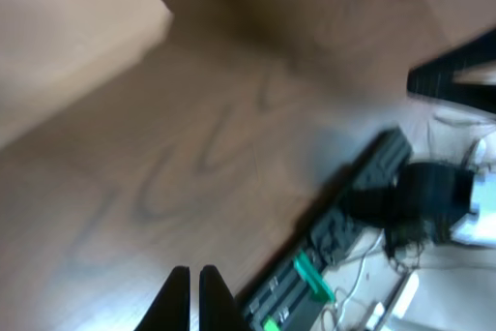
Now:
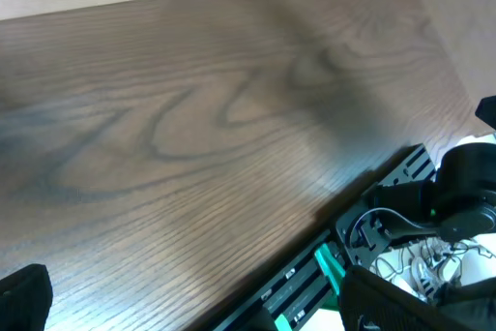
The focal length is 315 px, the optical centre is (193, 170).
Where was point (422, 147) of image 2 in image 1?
[397, 132]
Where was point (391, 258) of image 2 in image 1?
[366, 246]
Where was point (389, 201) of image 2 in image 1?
[358, 206]
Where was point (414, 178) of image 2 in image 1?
[386, 170]
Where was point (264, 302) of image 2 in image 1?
[254, 315]
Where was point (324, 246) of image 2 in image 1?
[302, 255]
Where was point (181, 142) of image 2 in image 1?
[169, 199]
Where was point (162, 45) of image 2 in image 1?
[139, 114]
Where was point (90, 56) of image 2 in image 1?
[80, 149]
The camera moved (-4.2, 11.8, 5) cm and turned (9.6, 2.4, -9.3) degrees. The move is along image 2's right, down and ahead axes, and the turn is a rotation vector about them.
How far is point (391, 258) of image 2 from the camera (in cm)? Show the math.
Match in image 1: (366, 246)
Lens distortion: small
Corrected for the turn = (366, 246) rotated by (-9.6, -2.4, 9.3) degrees = (340, 330)
Disparity in y = 330 − 258 = 72 px
Pixels from centre = 330 − 170 = 160 px
Depth = (focal length × move down − pixels from centre × move ahead) ÷ disparity = (315 × 11.8 − 160 × 5) ÷ 72 = (3717 − 800) ÷ 72 = 2917 ÷ 72 = 40.5 cm
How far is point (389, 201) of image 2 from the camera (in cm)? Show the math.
Match in image 1: (358, 206)
Lens distortion: small
Corrected for the turn = (358, 206) rotated by (-9.6, -2.4, 9.3) degrees = (335, 286)
Disparity in y = 286 − 201 = 85 px
Pixels from centre = 286 − 170 = 116 px
Depth = (focal length × move down − pixels from centre × move ahead) ÷ disparity = (315 × 11.8 − 116 × 5) ÷ 85 = (3717 − 580) ÷ 85 = 3137 ÷ 85 = 36.9 cm
